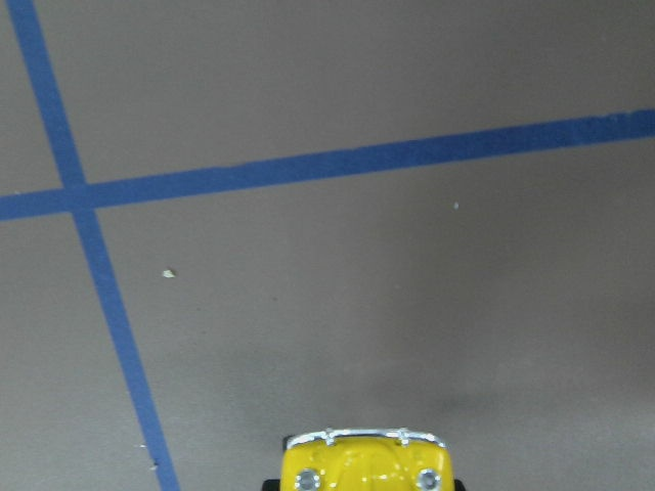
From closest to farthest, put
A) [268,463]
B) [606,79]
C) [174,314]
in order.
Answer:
[606,79] → [174,314] → [268,463]

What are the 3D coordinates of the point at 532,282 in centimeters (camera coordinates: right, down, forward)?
(7.8, 1.3, 18.1)

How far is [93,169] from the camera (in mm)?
171

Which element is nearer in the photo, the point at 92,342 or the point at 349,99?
the point at 349,99

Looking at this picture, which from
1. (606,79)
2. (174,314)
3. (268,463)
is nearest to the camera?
(606,79)

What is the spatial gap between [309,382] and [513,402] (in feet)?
0.28

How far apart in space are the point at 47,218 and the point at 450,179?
5.89 inches

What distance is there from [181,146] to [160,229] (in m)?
0.03

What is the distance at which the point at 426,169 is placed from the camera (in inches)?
6.63

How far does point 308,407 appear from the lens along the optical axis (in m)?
0.20

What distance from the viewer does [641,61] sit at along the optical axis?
0.508 feet

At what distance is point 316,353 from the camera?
19.2 centimetres

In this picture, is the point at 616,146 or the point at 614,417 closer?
the point at 616,146

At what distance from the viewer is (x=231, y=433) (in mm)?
206

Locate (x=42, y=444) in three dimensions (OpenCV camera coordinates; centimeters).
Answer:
(-12.7, 8.8, 21.0)

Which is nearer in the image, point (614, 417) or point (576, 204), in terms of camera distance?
point (576, 204)

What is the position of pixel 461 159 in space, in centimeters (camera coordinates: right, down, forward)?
(4.7, -3.1, 16.7)

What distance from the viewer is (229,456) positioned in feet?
0.69

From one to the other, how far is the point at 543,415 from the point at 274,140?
0.516ft

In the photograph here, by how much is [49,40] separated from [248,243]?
0.310 feet

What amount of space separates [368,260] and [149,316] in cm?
9.0

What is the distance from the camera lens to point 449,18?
15.2cm

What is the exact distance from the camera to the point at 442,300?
7.19 inches
